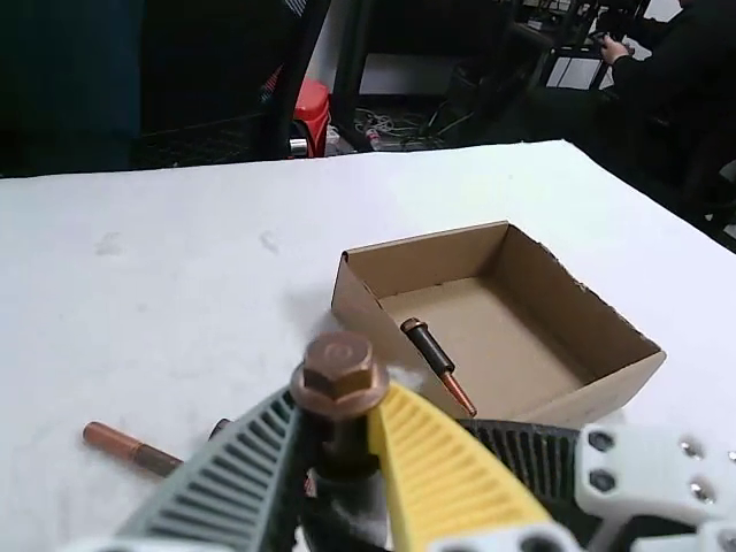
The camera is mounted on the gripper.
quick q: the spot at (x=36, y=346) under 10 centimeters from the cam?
Nope.
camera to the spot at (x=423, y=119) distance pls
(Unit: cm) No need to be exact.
Maybe 224 centimeters.
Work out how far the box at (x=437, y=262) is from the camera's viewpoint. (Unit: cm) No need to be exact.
Maybe 41 centimeters.
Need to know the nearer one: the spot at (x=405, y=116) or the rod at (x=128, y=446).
The rod at (x=128, y=446) is nearer the lens.
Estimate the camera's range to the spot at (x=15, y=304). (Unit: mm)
Close to 329 millimeters.
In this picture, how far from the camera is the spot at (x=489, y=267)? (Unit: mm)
About 444 millimeters from the camera.
